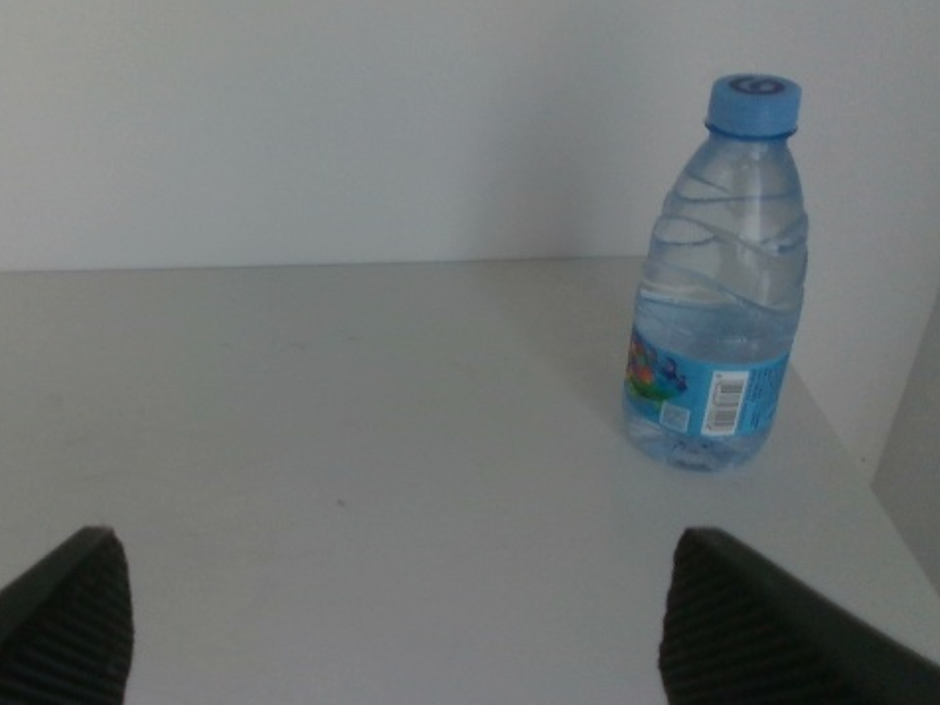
The actual length of the bottle is close to 17 centimetres.
The image puts the bottle at a depth of 35 centimetres.
